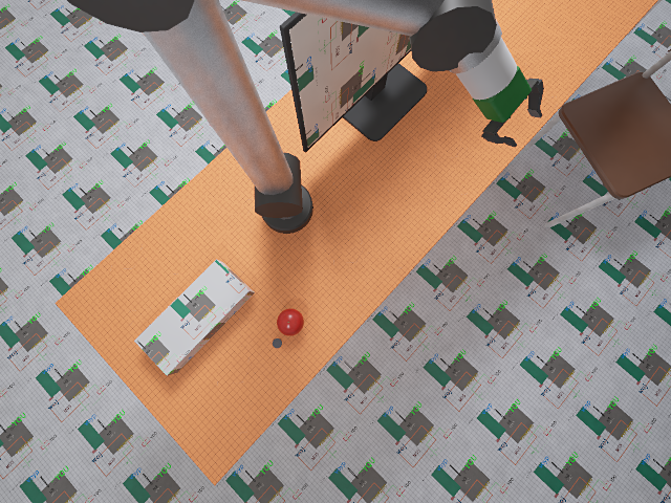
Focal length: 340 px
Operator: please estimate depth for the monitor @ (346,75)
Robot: 0.674 meters.
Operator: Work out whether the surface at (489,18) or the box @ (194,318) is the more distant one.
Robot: The box @ (194,318).
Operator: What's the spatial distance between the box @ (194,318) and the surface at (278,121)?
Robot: 0.531 meters.
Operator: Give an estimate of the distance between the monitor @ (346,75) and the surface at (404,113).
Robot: 0.262 meters.
